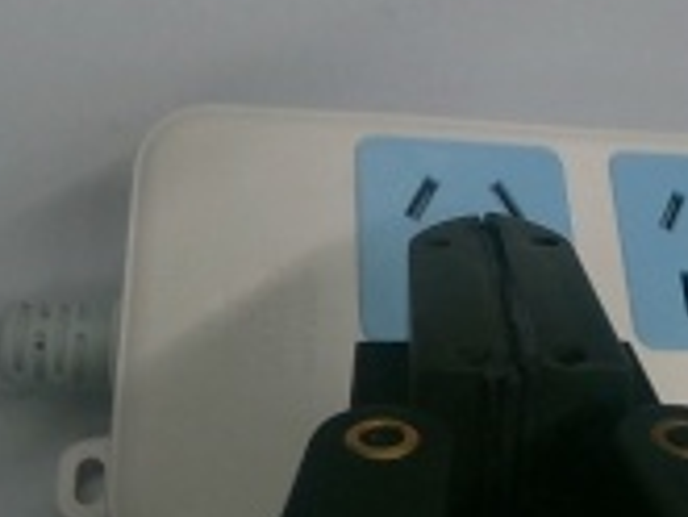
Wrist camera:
| excess range of the surface at <10, 122> relative to the surface at <227, 410> | 4.5 cm |
| camera depth of the surface at <464, 31> | 19.1 cm |
| the surface at <535, 114> distance from lens | 18.6 cm |
| depth of the surface at <81, 364> | 13.3 cm |
| the surface at <306, 168> distance from viewpoint | 14.0 cm |
| the surface at <118, 360> z distance from camera | 12.6 cm |
| the surface at <10, 122> to the surface at <535, 114> dist | 10.2 cm |
